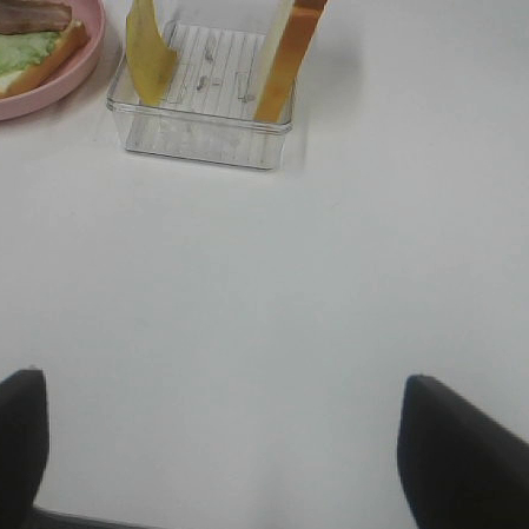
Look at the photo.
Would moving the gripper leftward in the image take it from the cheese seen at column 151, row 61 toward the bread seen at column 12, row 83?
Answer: yes
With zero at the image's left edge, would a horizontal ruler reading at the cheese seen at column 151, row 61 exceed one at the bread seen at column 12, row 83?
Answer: yes
